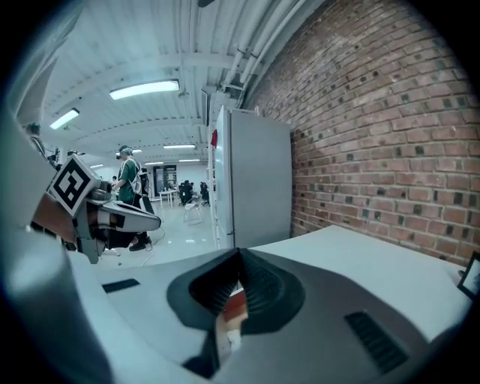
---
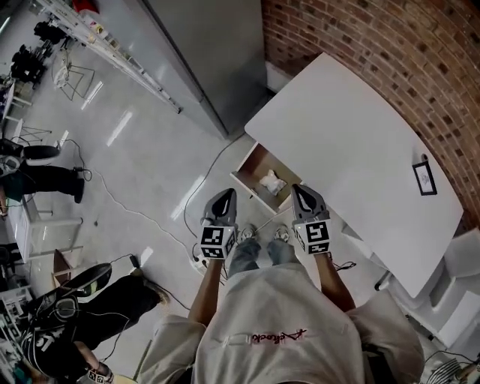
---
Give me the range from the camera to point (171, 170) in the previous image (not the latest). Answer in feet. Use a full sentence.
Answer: Point (171, 170) in the previous image (not the latest) has a depth from the camera of 13.7ft.
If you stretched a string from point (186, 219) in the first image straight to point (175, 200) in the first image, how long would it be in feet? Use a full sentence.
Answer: distance from point (186, 219) in the first image to point (175, 200) in the first image is roughly 6.0ft
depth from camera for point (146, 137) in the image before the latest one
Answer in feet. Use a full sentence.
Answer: The distance from the camera to point (146, 137) in the image before the latest one is 10.9ft.
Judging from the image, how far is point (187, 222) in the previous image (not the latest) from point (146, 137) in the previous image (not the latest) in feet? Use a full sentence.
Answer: Measured in 3D, the distance from point (187, 222) in the previous image (not the latest) to point (146, 137) in the previous image (not the latest) is 12.0ft.
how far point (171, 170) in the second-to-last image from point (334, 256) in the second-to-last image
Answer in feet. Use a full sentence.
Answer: Taking depth into account, point (171, 170) in the second-to-last image and point (334, 256) in the second-to-last image are 16.9ft apart.
